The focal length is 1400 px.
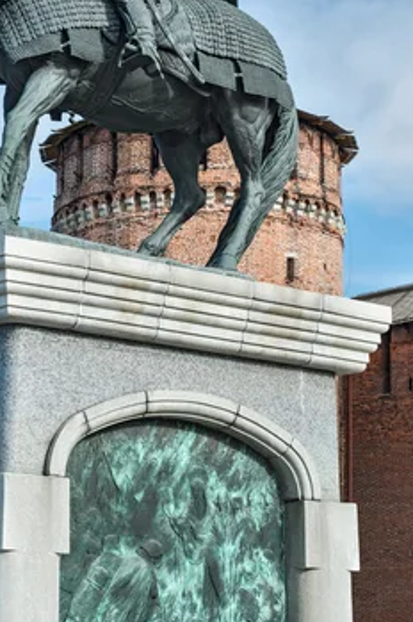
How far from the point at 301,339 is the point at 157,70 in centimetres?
164

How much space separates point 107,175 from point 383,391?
953 cm

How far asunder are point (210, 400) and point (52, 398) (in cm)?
93

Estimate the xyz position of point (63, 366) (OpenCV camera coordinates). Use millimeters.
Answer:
(-686, 264, 6695)

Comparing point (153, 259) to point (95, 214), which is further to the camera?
point (95, 214)

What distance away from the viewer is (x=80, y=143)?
129ft

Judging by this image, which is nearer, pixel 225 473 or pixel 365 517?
pixel 225 473

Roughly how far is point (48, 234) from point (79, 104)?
1.00m

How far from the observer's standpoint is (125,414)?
22.5 feet

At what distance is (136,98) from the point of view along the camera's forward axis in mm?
7667

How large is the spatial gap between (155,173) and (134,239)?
191 centimetres

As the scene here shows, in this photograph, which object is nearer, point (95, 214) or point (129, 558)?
point (129, 558)

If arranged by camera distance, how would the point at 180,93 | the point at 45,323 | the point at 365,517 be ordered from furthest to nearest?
the point at 365,517, the point at 180,93, the point at 45,323

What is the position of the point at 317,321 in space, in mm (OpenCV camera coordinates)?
(601, 57, 7599)

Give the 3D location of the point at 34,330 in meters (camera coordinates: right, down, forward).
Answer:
(-0.81, 0.09, 6.62)

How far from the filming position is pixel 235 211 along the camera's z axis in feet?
26.7

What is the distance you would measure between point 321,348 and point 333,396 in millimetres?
321

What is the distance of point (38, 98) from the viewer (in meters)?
7.20

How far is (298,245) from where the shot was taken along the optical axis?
37633mm

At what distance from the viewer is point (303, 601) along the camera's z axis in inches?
289

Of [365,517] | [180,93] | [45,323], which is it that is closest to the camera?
[45,323]

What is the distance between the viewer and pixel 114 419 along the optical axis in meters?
6.82

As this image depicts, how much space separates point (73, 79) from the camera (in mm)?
7366
